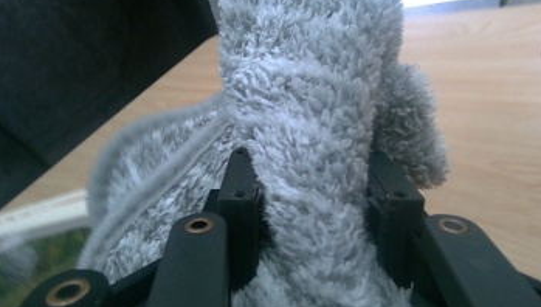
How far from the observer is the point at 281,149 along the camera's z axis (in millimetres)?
83

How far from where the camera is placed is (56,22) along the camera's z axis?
3.356 feet

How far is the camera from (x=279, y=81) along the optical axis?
8.4 centimetres

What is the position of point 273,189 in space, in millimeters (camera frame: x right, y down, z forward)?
(1, 9, 82)

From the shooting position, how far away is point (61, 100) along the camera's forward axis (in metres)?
1.077

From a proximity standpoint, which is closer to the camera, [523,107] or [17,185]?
[523,107]

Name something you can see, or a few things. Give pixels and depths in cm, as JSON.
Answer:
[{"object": "cloth", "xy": [313, 98], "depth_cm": 8.1}]

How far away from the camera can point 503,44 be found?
0.295m

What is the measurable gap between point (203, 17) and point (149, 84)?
38.4 cm

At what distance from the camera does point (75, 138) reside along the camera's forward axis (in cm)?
112.6

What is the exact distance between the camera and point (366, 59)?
3.20 inches

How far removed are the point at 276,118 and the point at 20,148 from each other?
3.964ft

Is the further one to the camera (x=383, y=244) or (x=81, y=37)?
(x=81, y=37)

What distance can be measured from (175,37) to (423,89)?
138.1 cm

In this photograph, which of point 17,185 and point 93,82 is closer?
point 17,185

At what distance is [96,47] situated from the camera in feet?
3.674

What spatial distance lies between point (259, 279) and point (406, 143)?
0.188 feet

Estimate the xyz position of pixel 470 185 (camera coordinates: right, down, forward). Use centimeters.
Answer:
(12.5, 2.0, 20.8)
